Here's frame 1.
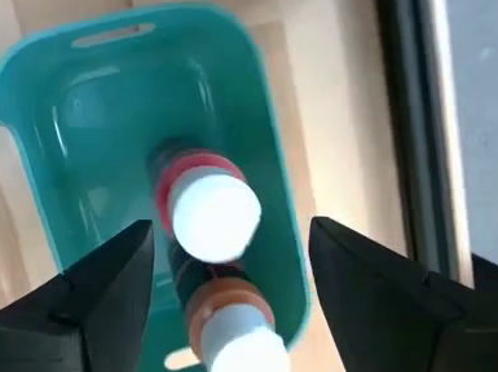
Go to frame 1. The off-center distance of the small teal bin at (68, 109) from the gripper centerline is 7.7 cm left.
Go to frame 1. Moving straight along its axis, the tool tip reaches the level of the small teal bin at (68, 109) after 11.1 cm.
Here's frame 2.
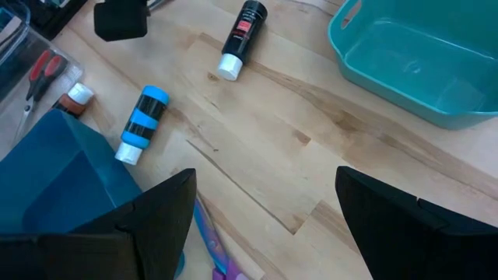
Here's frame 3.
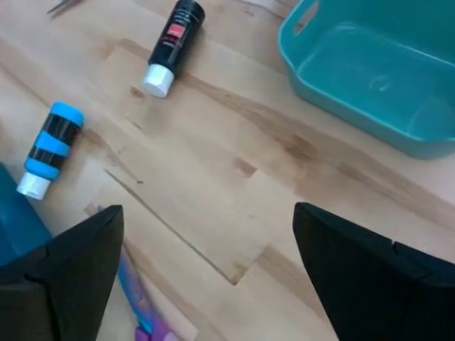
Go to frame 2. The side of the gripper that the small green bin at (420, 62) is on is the right.
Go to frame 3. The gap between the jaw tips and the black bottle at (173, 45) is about 23.5 cm.
